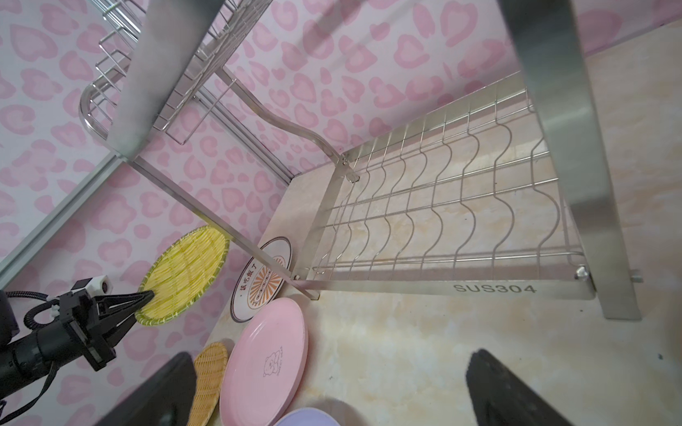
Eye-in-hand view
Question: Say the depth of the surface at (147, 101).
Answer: 8.6 inches

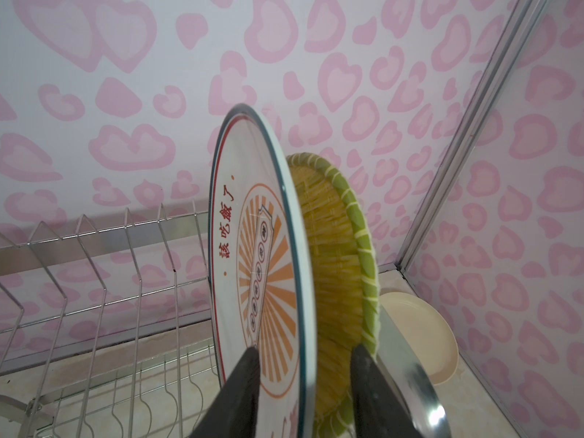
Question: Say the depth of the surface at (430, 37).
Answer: 14.8 inches

